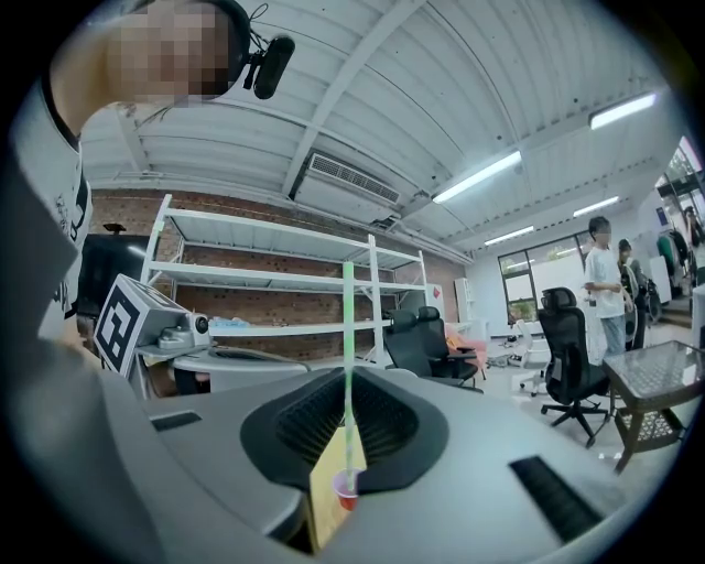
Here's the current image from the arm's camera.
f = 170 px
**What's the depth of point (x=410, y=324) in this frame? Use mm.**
1268 mm.

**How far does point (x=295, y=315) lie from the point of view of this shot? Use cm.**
174.8 cm.

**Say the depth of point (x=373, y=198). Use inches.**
80.0 in.

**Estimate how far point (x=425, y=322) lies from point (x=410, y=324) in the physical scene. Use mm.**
763 mm.

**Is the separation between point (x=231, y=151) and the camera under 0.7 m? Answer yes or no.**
No.

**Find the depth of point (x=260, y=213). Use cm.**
172.0 cm.

